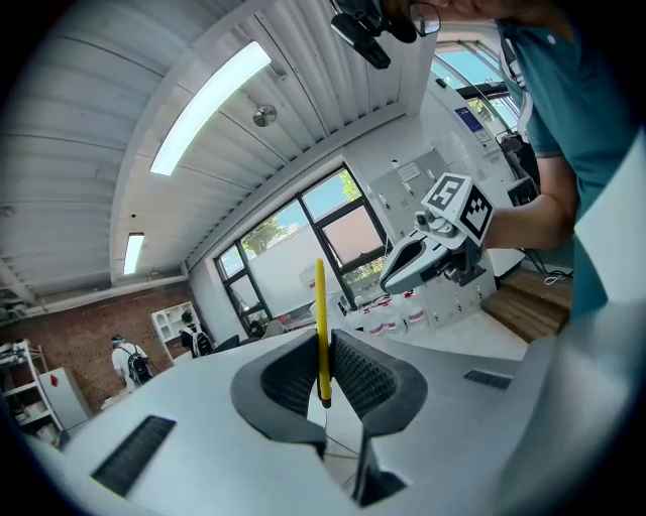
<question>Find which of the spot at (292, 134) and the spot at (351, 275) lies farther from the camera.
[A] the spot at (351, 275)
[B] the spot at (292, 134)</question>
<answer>A</answer>
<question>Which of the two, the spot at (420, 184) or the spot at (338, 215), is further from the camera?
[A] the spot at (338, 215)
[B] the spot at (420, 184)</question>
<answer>A</answer>
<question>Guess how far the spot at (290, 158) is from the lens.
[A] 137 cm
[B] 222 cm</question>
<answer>B</answer>
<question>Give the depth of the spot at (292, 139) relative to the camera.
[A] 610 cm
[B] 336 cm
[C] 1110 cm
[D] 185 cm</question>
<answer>D</answer>
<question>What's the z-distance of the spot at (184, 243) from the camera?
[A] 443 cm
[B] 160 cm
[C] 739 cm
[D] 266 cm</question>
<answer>D</answer>
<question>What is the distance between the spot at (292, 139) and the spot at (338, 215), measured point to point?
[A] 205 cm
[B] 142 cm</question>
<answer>B</answer>
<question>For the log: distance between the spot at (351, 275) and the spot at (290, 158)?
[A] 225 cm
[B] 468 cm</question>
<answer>A</answer>
